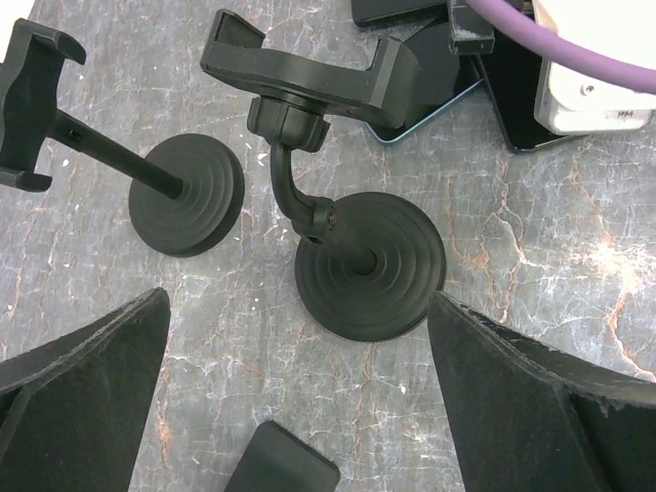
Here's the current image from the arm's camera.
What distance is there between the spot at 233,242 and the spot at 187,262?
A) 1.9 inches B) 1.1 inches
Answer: A)
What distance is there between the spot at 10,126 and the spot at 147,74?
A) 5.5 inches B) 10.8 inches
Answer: B)
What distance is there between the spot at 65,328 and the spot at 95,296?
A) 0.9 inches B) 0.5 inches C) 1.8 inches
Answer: C)
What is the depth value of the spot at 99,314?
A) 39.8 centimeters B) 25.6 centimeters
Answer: A)
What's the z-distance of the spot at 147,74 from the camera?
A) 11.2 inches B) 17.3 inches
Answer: B)
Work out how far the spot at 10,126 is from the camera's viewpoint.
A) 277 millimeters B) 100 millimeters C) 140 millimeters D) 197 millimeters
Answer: D)
